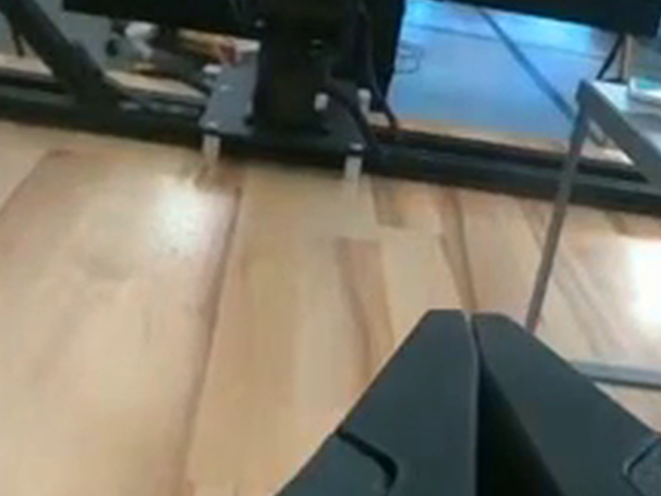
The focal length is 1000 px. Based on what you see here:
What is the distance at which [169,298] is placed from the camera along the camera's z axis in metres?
0.53

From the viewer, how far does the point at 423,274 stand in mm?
614

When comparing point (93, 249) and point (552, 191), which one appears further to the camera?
point (552, 191)

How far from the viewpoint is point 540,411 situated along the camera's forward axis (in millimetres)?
79

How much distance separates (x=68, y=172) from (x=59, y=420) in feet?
0.95

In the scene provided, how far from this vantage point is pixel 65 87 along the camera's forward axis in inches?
29.58

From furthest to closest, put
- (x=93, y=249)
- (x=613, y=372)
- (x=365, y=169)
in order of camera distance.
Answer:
(x=365, y=169)
(x=93, y=249)
(x=613, y=372)

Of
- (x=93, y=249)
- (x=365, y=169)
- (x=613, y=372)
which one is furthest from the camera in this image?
(x=365, y=169)

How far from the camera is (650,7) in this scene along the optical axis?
3.646ft

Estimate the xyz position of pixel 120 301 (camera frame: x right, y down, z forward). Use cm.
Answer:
(-10.7, 2.7, 52.1)

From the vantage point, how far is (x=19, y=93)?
76.2 cm

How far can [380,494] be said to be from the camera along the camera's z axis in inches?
2.62

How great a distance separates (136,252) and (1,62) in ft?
1.05

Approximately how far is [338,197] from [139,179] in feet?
0.46

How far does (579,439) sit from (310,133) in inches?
27.37

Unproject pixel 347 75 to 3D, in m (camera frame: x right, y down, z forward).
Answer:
(0.015, -0.144, 0.818)

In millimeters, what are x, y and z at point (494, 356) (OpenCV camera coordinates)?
(15, 10, 92)

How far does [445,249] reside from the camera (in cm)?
65.1

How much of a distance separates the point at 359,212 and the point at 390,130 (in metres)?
0.14

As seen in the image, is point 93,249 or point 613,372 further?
point 93,249

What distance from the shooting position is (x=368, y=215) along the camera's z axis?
2.261ft

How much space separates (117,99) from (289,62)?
0.13 meters
